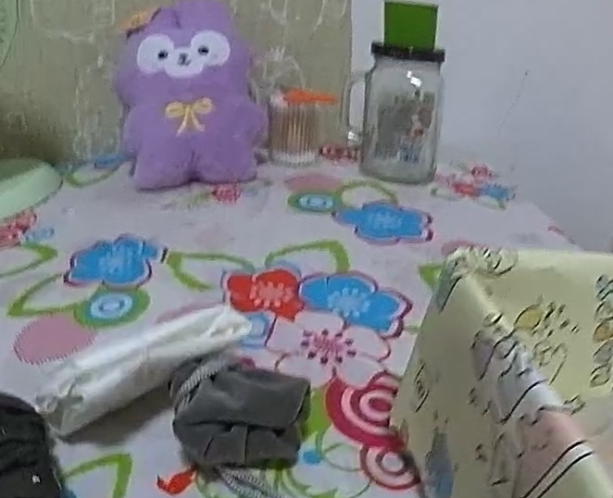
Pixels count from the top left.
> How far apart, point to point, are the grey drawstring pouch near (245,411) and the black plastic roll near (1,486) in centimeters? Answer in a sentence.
Going straight from the grey drawstring pouch near (245,411) to the black plastic roll near (1,486) covers 9.8 centimetres.
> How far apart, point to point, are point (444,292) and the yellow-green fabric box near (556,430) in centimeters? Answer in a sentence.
Going straight from point (444,292) to the yellow-green fabric box near (556,430) covers 7.6 centimetres.
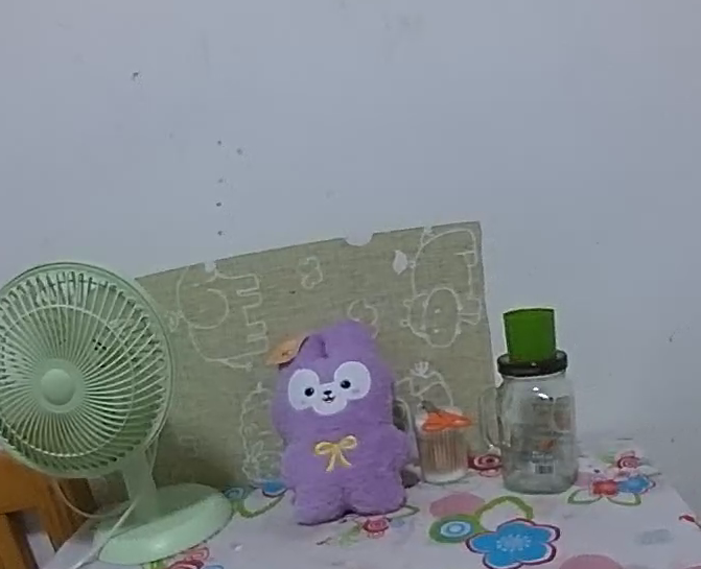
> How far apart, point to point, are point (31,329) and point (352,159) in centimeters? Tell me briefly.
Going straight from point (31,329) to point (352,159) covers 39.2 centimetres.
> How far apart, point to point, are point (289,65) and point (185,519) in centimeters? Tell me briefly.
Going straight from point (289,65) to point (185,519) covers 52.9 centimetres.
